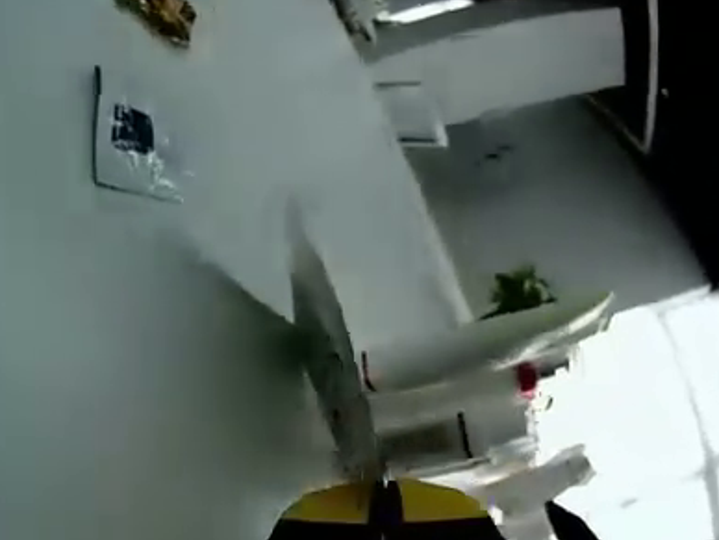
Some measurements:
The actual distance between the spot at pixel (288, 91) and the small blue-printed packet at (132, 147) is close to 24 cm.
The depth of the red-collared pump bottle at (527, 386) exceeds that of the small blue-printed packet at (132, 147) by 9 cm.
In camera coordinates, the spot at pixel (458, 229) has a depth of 291 cm.
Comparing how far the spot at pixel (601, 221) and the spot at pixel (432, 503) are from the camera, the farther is the spot at pixel (601, 221).
